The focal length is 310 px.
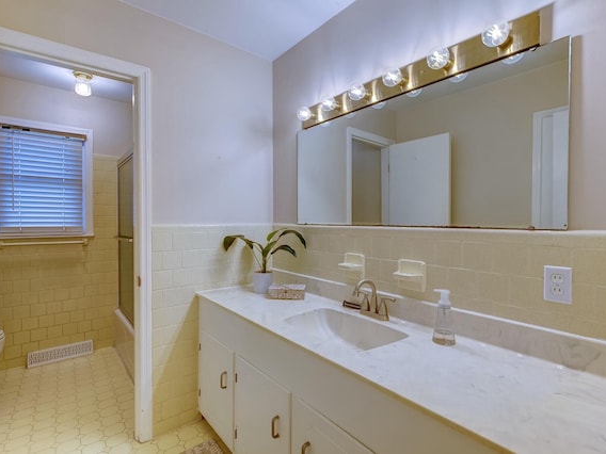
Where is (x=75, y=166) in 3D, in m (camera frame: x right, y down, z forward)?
(-2.00, -0.53, 2.78)

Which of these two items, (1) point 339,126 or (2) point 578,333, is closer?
(2) point 578,333

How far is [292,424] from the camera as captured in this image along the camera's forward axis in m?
1.11

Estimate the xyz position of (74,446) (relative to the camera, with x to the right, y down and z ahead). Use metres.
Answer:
(-1.23, 1.17, 1.69)

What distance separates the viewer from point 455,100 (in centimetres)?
126

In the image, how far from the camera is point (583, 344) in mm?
917

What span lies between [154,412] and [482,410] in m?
1.74

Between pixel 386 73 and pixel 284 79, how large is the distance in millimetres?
877

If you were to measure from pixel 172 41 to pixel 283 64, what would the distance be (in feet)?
2.25

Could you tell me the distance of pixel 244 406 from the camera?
4.62ft

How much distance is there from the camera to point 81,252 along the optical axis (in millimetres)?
2804

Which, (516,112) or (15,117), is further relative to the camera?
(15,117)

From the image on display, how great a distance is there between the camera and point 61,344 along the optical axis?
8.93 feet

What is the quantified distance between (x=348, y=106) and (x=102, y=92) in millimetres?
2334

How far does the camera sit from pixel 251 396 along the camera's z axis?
53.6 inches

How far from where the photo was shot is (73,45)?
5.01 feet

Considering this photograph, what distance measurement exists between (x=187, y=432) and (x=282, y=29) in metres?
2.40

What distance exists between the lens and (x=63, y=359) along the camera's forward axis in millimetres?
2679

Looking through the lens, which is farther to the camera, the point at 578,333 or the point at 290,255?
the point at 290,255

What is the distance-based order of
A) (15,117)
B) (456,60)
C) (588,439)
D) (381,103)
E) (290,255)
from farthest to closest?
1. (15,117)
2. (290,255)
3. (381,103)
4. (456,60)
5. (588,439)

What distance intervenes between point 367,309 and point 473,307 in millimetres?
439

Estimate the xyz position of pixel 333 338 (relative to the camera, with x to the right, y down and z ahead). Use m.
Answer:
(0.14, 0.53, 1.48)

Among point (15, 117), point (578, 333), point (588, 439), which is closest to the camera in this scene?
point (588, 439)
